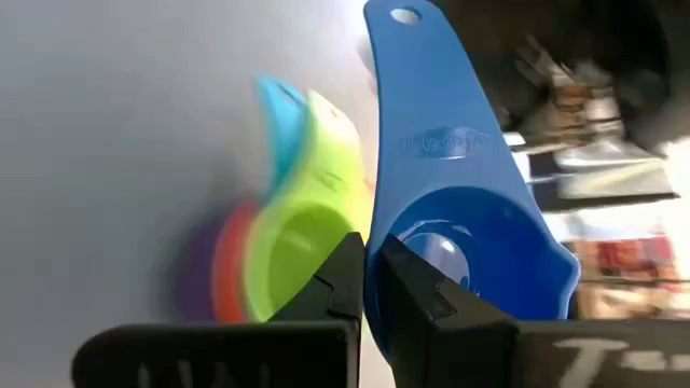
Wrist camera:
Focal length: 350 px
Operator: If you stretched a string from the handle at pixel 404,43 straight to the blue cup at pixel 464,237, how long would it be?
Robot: They're about 0.076 m apart.
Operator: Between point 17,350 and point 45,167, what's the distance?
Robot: 0.064 m
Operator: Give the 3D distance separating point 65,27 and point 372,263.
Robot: About 0.159 m, straight-line.
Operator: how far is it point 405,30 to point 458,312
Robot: approx 0.115 m
